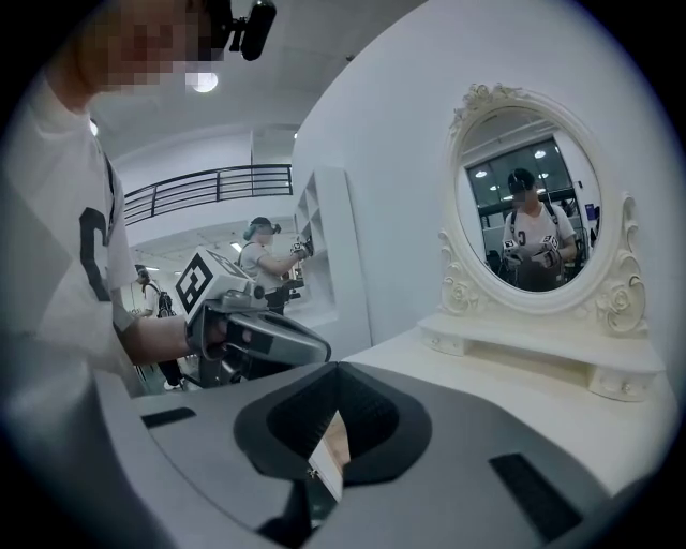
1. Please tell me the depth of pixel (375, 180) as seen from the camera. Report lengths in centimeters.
88.1
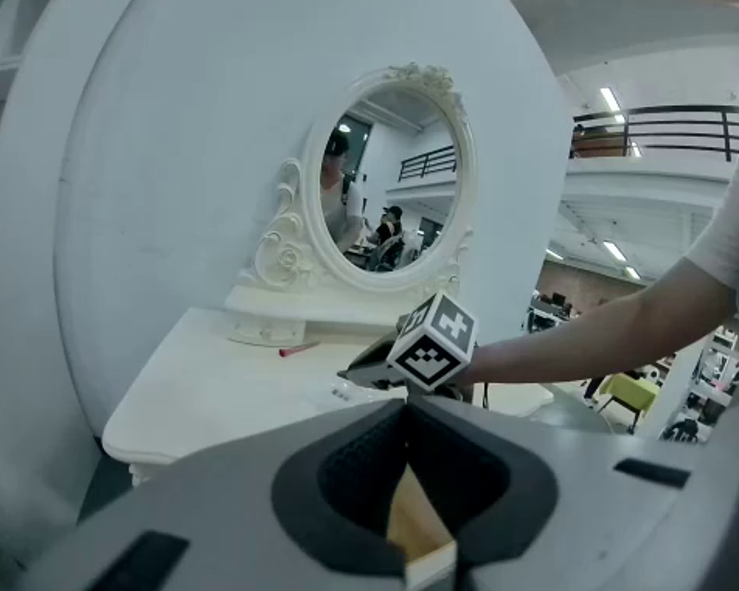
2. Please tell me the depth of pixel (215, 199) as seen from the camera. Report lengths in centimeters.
53.2
